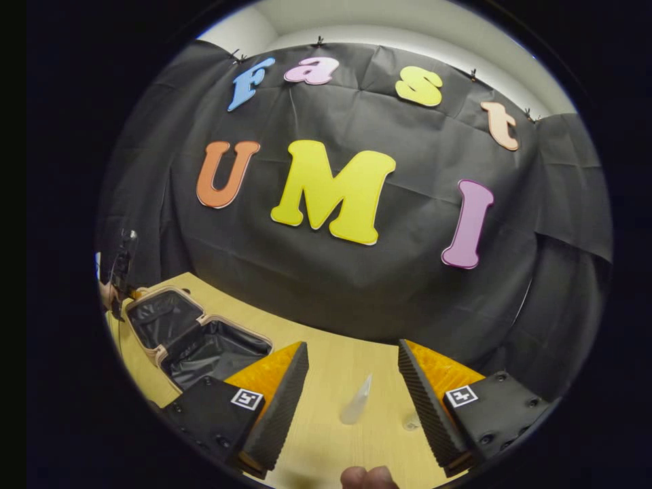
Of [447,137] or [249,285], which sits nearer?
[447,137]

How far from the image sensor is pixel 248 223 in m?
0.821

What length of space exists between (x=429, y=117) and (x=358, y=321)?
912 mm

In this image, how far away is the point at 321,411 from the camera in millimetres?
376

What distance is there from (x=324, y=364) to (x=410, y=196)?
65.6 centimetres

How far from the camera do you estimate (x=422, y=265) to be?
27.44 inches

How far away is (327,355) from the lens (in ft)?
2.041

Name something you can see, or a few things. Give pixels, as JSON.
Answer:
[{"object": "clear bottle", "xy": [355, 401]}]

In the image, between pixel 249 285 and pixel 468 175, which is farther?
pixel 249 285

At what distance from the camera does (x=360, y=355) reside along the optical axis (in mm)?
648

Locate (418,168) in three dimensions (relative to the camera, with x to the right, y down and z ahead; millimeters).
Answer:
(298, -298, 664)

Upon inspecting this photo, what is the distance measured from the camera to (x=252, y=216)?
81.4 cm

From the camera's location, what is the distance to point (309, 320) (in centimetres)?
82.2

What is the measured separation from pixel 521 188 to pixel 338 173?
721 millimetres

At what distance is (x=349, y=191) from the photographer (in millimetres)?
724

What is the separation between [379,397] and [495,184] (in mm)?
874

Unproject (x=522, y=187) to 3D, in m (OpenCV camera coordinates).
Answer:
(0.752, -0.285, 0.595)

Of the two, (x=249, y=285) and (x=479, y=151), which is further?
(x=249, y=285)
